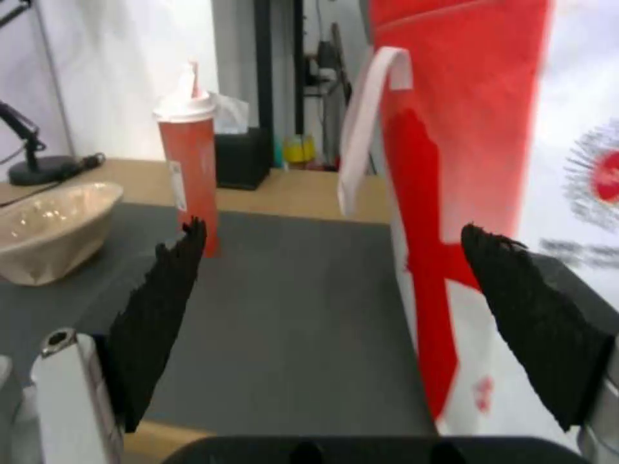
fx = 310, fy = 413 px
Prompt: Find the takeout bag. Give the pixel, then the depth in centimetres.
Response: (516, 160), 17.1 centimeters

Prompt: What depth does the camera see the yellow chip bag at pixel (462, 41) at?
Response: I can't find the yellow chip bag in this picture.

